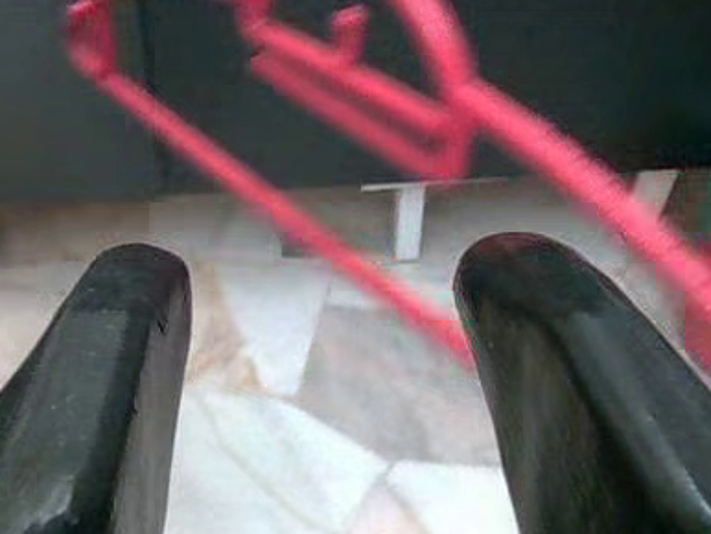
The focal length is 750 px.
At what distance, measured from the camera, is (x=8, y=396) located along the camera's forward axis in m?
0.063

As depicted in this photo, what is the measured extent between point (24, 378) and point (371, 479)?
926 millimetres

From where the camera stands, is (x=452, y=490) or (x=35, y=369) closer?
(x=35, y=369)

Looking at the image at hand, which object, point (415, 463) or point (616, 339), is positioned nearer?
point (616, 339)

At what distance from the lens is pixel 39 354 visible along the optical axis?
0.222 feet

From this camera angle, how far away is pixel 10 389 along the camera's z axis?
2.53 inches

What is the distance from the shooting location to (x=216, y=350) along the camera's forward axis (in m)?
1.087

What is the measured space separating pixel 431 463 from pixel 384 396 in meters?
0.116

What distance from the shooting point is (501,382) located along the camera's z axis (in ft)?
0.303

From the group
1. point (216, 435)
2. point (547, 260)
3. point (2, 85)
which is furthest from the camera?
point (216, 435)

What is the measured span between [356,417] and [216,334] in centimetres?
24.8

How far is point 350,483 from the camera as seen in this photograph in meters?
0.947

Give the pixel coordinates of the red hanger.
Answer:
[365,85]

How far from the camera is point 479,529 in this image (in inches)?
35.97

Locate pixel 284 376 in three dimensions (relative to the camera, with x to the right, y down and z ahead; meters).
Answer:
(-0.101, 0.154, 1.061)

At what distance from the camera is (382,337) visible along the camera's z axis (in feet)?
3.685

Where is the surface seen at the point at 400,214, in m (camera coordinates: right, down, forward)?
(0.068, -0.081, 1.174)
